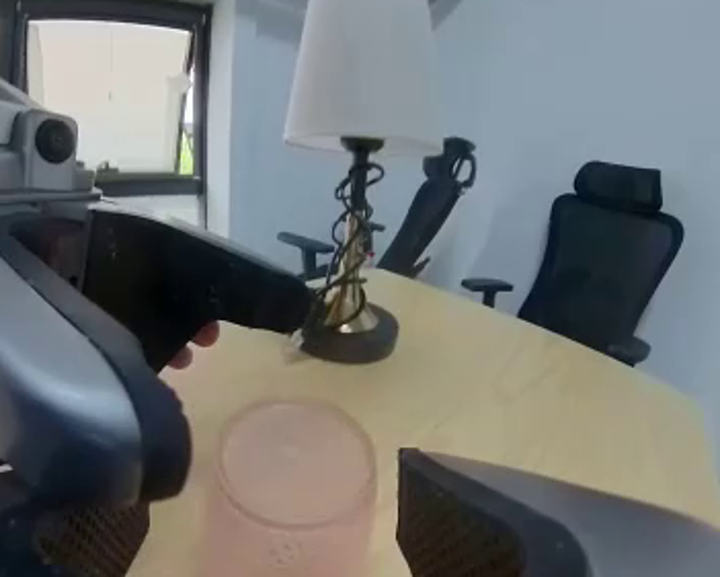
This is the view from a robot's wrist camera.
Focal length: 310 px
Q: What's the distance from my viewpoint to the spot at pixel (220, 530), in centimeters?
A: 13.0 centimeters
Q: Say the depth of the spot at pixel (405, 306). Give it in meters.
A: 0.492 meters
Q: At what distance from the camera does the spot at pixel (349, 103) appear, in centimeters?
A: 23.3 centimeters
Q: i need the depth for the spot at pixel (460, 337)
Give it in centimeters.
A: 41.6 centimeters
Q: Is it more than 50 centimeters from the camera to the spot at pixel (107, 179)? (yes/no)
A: yes
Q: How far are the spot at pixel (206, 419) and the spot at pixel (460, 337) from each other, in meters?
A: 0.326 meters
